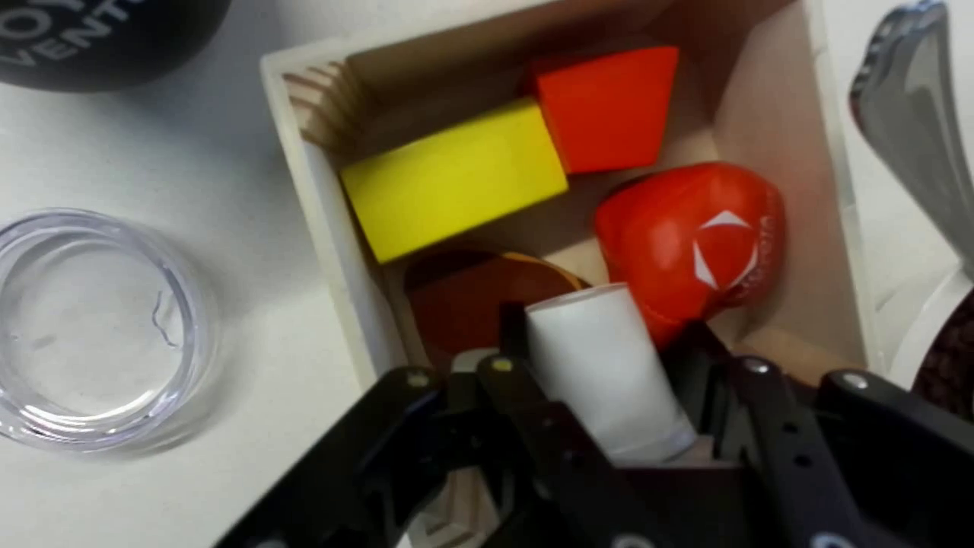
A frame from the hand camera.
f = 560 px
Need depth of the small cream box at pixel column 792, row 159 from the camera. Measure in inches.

6.4 inches

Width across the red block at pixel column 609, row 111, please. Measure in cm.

3.8 centimetres

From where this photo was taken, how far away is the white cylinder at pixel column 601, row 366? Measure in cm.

14.5 centimetres

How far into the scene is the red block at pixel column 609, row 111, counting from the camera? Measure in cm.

16.0 centimetres

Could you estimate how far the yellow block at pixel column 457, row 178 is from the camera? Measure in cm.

16.1 centimetres

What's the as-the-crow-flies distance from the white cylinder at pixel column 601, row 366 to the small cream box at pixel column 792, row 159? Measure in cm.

8.4 centimetres

